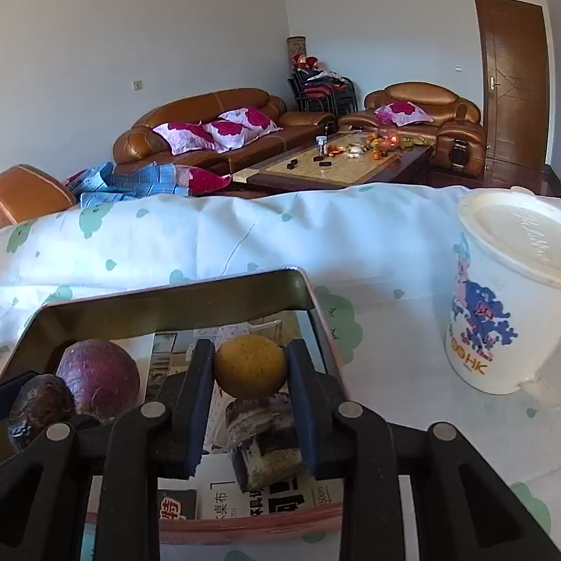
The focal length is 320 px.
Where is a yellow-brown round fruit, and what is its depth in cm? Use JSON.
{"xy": [250, 367], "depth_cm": 10.8}
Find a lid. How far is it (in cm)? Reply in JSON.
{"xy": [490, 217], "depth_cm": 13.4}
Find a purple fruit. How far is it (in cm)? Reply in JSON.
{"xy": [101, 376], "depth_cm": 15.1}
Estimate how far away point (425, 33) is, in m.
2.575
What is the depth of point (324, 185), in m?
1.316
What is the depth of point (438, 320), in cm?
19.9
